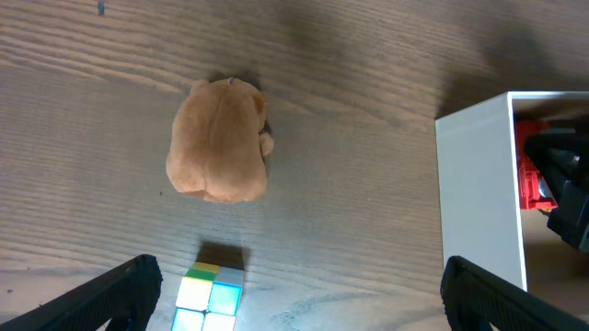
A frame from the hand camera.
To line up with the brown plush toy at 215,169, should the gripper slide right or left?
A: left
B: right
A
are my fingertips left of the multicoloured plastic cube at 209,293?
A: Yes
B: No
B
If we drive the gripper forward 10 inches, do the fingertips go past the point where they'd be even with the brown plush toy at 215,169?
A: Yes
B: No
A
